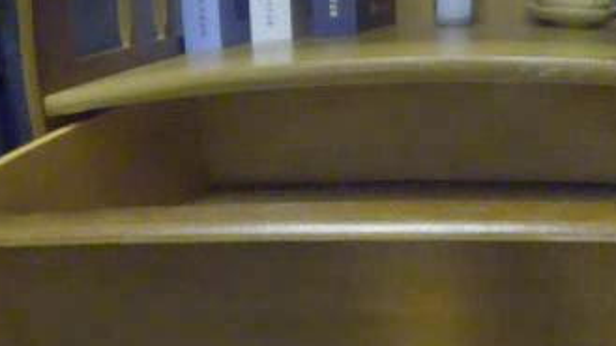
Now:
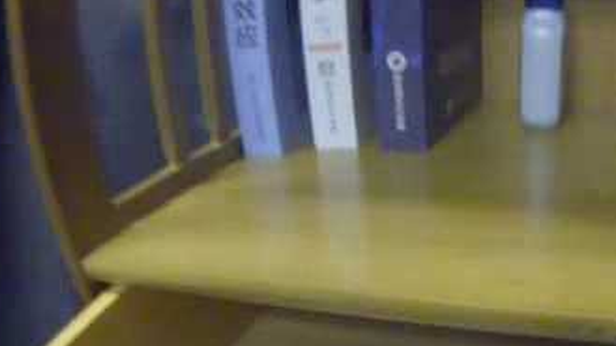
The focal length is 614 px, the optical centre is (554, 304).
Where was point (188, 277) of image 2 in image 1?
[143, 93]
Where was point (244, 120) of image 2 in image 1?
[189, 17]
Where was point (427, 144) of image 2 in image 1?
[357, 30]
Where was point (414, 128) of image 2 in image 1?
[346, 14]
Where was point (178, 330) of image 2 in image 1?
[123, 184]
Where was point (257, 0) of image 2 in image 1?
out of view
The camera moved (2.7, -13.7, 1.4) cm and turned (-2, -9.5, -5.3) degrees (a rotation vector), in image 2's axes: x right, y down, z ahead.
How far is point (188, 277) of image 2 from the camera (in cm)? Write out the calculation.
Match in image 1: (143, 93)
Lens distortion: too large to triangulate
Estimated depth ≈ 25.7 cm
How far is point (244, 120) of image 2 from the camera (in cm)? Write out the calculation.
Match in image 1: (189, 17)
Lens distortion: too large to triangulate
Estimated depth ≈ 37.9 cm
